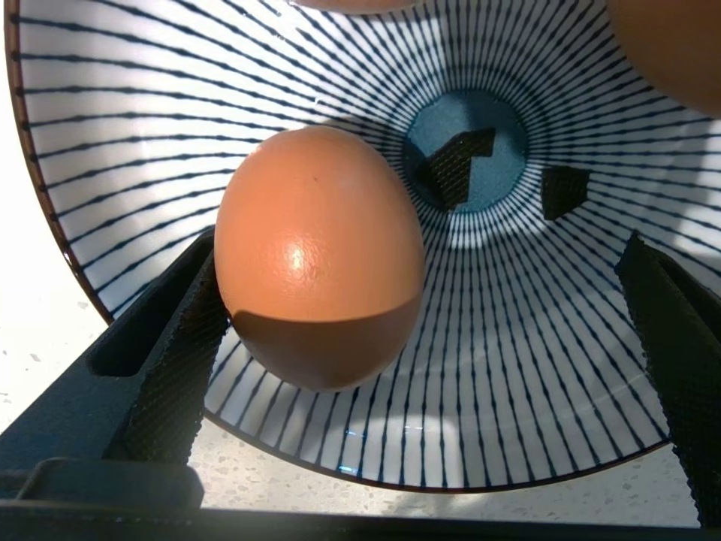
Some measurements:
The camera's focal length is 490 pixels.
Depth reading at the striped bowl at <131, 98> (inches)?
4.2
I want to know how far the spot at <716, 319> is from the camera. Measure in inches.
3.4
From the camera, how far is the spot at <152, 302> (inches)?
3.7
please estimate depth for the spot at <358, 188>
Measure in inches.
3.4
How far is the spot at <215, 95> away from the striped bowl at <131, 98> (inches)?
0.7
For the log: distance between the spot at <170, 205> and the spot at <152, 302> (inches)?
1.3
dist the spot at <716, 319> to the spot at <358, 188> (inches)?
2.8
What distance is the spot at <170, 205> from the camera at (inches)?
4.6
